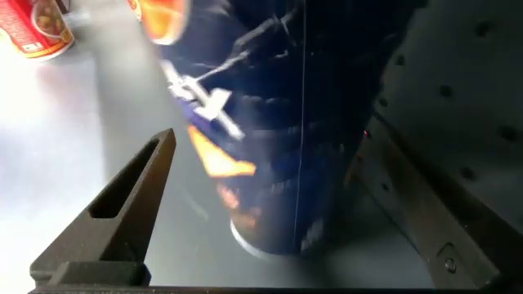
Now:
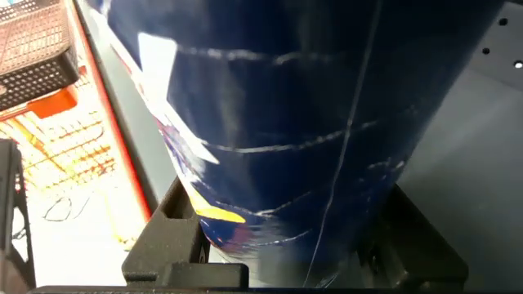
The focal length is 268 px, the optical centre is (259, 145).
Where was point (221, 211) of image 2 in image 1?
moved
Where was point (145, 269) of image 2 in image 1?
on the gripper
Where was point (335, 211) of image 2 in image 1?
on the gripper
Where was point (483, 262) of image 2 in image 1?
out of view
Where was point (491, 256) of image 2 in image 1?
out of view
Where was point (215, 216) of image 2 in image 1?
moved
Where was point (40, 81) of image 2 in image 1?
out of view
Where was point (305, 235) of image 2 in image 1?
on the gripper
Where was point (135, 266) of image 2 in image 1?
on the gripper
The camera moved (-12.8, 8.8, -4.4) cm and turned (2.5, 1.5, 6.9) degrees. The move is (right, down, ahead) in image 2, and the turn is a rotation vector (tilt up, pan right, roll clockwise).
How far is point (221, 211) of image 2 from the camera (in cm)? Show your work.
Match in image 1: it moved, so can't triangulate
Depth: about 6.8 cm
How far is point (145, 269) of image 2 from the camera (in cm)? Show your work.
Match in image 1: it moves with the camera, so can't triangulate
Depth: about 7.2 cm
